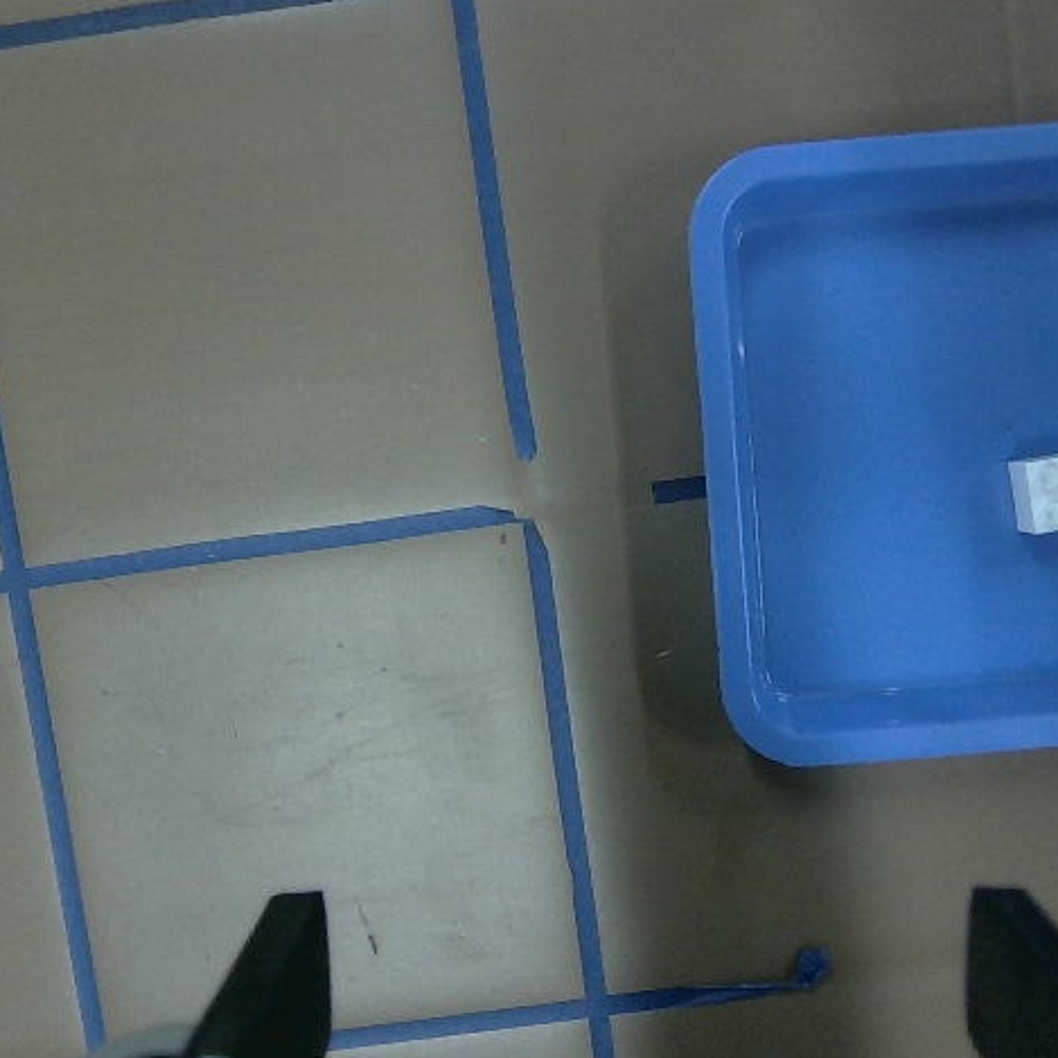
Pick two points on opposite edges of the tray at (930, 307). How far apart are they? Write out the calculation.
Actual size ≈ 26.3 cm
Edges: (985, 131), (1028, 745)
Size in the image = √((1028 - 985)² + (745 - 131)²) = 616 px
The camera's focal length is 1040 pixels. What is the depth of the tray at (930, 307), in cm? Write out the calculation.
Distance = focal length · actual size / size in the image = 1040 · 26.3 / 616 = 44.4 cm
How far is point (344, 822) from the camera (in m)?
0.49
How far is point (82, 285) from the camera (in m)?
0.47
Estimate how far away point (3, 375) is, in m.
0.48
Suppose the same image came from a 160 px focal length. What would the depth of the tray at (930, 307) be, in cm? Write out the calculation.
Distance = focal length · actual size / size in the image = 160 · 26.3 / 616 = 6.8 cm
